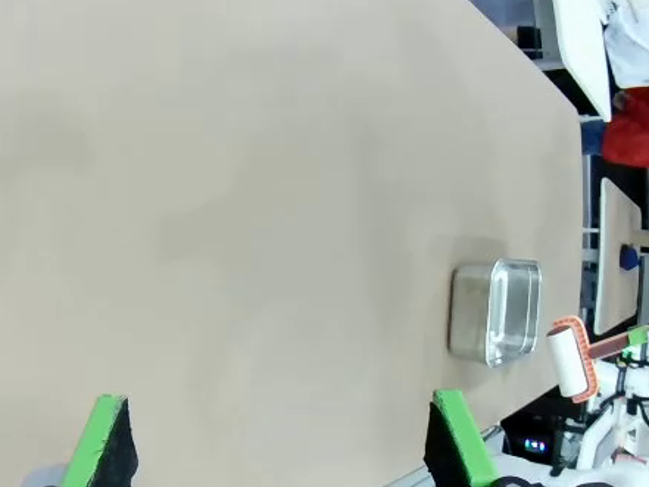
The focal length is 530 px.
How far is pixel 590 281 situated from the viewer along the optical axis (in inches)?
72.78

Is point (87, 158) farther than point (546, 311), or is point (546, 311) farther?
point (546, 311)

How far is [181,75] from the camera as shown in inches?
13.05

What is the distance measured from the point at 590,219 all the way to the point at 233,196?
81.55 inches

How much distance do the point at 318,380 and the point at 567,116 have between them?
35.09 inches

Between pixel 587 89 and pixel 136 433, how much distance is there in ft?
4.48

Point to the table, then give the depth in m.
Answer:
(245, 192), 0.376 m

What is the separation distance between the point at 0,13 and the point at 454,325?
0.54 m

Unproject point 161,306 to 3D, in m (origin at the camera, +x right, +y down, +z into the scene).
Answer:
(-0.102, 0.040, 0.323)

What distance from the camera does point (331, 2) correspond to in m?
0.45

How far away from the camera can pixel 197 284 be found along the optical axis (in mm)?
345

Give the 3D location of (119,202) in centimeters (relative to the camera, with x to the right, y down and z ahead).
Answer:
(-12.1, -2.5, 30.0)

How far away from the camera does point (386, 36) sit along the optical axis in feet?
1.68

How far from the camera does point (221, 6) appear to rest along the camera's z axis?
35.5 cm

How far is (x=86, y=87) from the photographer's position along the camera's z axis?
28.0 centimetres

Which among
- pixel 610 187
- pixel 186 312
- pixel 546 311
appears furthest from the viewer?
pixel 610 187

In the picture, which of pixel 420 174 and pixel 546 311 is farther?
pixel 546 311

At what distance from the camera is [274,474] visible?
40.2cm
